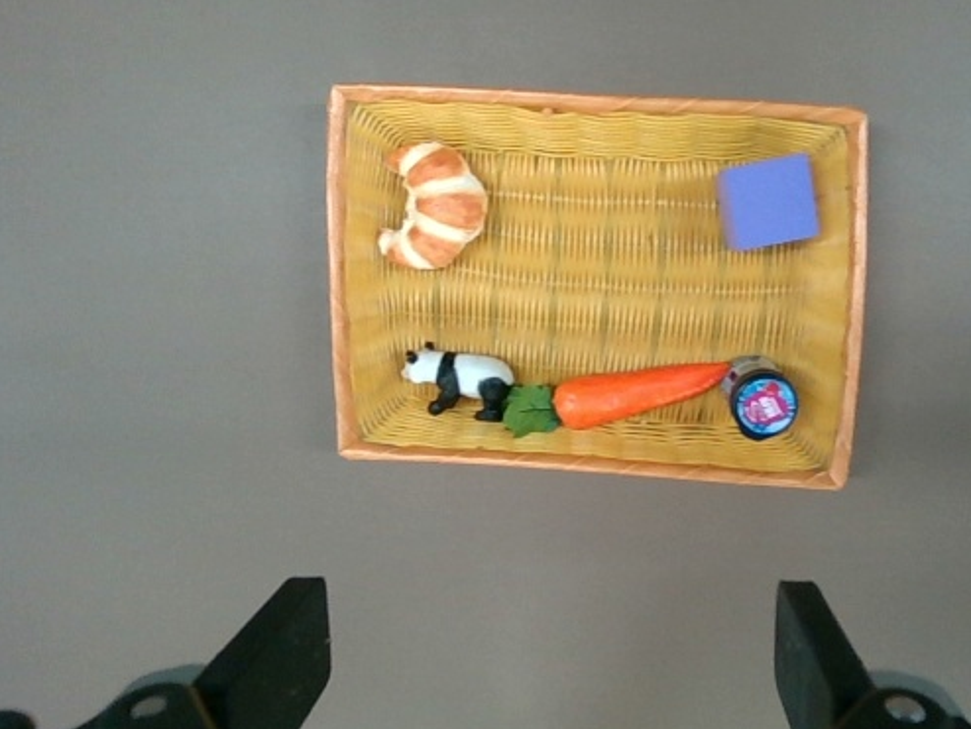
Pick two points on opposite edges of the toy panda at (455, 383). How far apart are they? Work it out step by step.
Actual span ≈ 8.7 cm
Edges: (401, 371), (505, 395)
Span in pixels = √((505 − 401)² + (395 − 371)²) = 107 px
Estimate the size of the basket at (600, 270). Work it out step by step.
Actual span ≈ 39.8 cm
Edges: (330, 273), (861, 298)
Span in pixels = √((861 − 330)² + (298 − 273)²) = 532 px
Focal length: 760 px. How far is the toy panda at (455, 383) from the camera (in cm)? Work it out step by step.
Distance = focal length × actual span ÷ span in pixels = 760 × 8.7 ÷ 107 = 61.8 cm
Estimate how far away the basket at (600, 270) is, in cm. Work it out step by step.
Distance = focal length × actual span ÷ span in pixels = 760 × 39.8 ÷ 532 = 56.9 cm
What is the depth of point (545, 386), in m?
0.62
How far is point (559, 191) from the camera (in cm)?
61.9
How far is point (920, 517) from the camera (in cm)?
64.1
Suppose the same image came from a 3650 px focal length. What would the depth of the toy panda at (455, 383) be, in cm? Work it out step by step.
Distance = focal length × actual span ÷ span in pixels = 3650 × 8.7 ÷ 107 = 296.8 cm
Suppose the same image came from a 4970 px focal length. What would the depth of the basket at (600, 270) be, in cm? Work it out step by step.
Distance = focal length × actual span ÷ span in pixels = 4970 × 39.8 ÷ 532 = 371.8 cm
